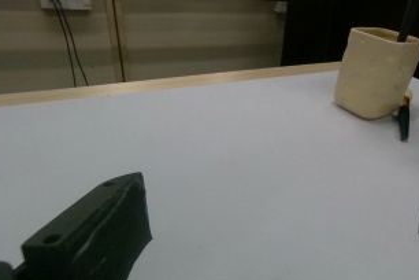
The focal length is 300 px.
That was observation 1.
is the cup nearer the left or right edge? right
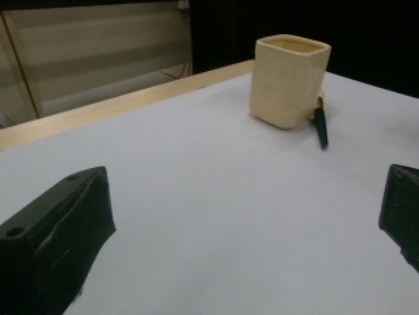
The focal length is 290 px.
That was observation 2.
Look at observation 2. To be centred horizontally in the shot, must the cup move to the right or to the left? left
